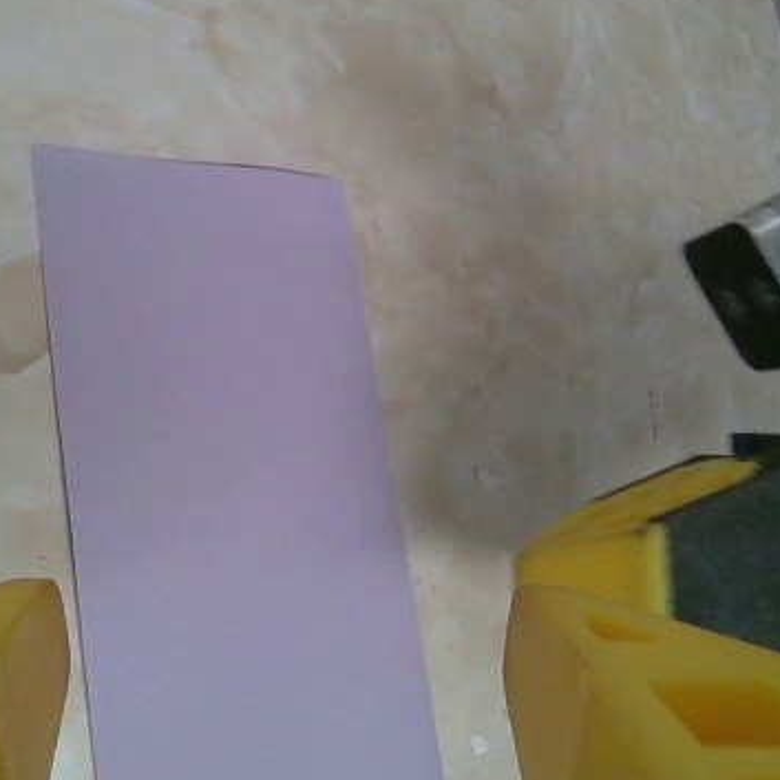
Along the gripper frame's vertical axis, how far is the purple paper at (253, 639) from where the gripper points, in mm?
93 down
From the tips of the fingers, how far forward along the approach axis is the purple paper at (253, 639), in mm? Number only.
86
